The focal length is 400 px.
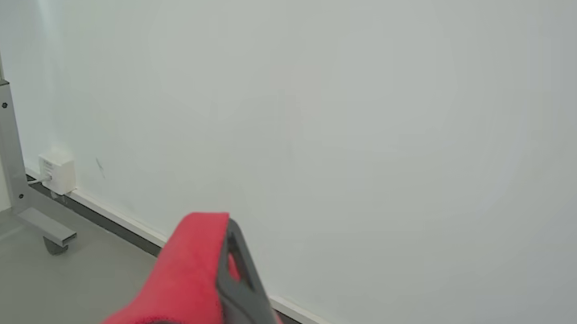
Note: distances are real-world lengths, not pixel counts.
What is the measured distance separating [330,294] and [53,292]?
0.57 m

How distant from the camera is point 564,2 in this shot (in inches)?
18.44

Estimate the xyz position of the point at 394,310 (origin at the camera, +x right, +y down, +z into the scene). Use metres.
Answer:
(0.176, 0.249, 0.673)

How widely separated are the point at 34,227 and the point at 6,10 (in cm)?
52.4

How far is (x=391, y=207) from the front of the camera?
24.41 inches

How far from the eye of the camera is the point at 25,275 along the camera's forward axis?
762mm

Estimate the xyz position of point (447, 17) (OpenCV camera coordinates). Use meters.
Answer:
(0.184, -0.170, 0.517)

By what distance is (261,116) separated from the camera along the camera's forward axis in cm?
66.3

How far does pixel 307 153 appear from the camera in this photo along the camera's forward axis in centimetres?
65.0

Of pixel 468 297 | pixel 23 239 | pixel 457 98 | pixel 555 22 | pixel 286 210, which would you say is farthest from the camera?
pixel 23 239

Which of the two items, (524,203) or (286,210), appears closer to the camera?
(524,203)

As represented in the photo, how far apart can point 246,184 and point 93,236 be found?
481mm

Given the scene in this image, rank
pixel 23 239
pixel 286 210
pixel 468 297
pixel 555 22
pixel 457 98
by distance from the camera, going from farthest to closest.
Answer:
pixel 23 239, pixel 286 210, pixel 468 297, pixel 457 98, pixel 555 22

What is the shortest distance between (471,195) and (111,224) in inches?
30.86

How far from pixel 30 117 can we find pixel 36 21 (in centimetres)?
26.5

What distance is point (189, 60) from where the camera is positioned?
2.268 ft

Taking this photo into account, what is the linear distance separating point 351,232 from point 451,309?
0.19 m

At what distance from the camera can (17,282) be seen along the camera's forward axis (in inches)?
29.04

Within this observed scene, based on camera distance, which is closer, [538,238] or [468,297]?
[538,238]

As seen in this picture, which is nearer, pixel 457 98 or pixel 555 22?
pixel 555 22

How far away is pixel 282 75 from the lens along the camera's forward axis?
62.7 centimetres

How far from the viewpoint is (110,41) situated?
754mm

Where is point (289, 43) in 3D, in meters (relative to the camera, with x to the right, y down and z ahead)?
(-0.002, -0.174, 0.607)
